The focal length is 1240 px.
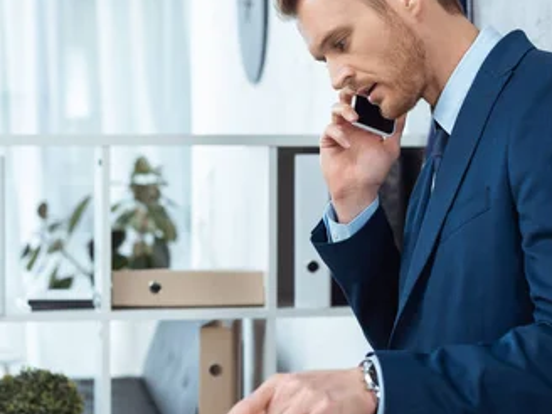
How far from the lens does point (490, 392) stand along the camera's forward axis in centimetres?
120

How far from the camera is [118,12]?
678 centimetres

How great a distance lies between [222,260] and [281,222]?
3074mm

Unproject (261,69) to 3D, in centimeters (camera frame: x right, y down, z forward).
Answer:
(-6, -57, 515)

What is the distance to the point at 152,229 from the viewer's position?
6313 mm

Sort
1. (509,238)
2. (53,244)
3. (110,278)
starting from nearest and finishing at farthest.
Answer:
(509,238), (110,278), (53,244)

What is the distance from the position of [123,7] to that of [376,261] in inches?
206

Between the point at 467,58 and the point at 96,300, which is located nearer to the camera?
the point at 467,58

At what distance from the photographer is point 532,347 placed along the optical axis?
3.99ft

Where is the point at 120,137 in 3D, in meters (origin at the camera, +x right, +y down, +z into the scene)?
(-0.35, -0.16, 2.79)

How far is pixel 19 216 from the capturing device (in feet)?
21.8

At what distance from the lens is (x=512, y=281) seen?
1.41 meters

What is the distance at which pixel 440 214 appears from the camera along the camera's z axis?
147 cm

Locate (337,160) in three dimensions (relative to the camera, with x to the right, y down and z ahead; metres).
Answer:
(0.09, -0.07, 1.84)

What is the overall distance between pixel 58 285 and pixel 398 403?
503cm

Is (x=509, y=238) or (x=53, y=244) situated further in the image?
(x=53, y=244)

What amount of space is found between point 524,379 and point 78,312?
5.84 feet

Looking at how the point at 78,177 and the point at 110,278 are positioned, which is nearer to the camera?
the point at 110,278

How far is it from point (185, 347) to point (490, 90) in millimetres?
3046

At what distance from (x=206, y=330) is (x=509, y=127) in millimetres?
1580

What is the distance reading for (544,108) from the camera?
136 cm

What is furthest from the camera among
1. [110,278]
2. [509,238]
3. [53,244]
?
[53,244]

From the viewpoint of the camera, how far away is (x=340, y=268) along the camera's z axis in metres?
1.77
